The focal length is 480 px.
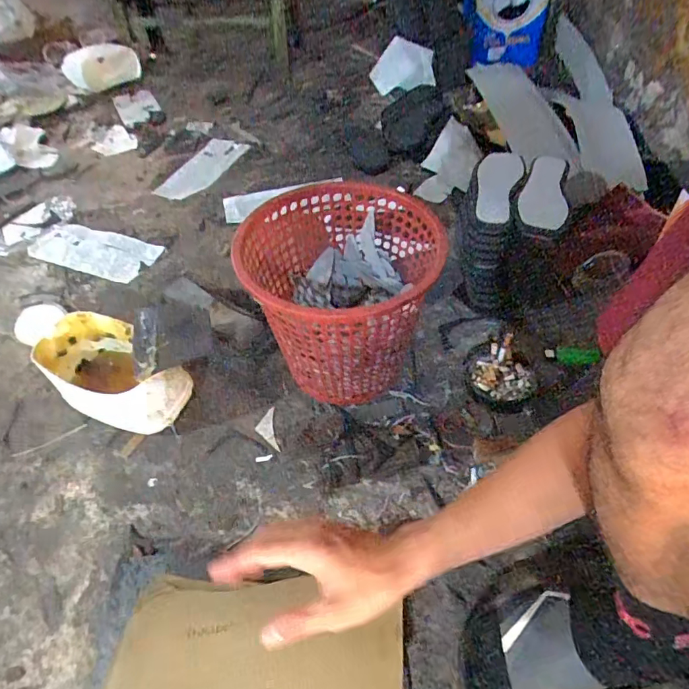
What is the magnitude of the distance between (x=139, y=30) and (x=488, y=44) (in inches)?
54.38

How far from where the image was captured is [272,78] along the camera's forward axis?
4.067ft

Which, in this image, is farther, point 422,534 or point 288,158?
point 288,158

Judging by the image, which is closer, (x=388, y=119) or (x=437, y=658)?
(x=437, y=658)

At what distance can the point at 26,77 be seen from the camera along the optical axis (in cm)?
159.0

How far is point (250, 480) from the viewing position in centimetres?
65.0

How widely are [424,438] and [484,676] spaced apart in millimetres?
277

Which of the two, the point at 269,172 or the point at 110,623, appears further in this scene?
the point at 269,172

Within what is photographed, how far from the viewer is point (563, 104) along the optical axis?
112.3 centimetres

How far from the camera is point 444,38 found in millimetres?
1287

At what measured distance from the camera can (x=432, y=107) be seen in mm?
1323

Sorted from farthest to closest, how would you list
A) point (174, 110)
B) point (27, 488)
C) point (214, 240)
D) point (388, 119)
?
point (174, 110) → point (388, 119) → point (214, 240) → point (27, 488)

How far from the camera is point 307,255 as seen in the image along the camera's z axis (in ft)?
2.335

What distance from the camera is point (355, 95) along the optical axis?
140.1 centimetres

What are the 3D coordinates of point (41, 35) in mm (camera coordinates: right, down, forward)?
(-1186, -1212, 1870)

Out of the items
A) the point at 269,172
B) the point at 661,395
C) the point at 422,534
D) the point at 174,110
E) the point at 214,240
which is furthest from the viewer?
the point at 174,110

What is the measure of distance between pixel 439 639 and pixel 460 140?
95.9cm

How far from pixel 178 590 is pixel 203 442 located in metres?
0.211

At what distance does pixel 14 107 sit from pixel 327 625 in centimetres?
199.1

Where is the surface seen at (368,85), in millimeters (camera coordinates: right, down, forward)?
(68, -736, 1356)

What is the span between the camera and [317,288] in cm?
72.5

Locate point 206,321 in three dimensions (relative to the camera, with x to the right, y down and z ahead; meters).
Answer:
(-0.214, -0.035, 0.741)

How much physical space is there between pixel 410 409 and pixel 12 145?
4.391ft
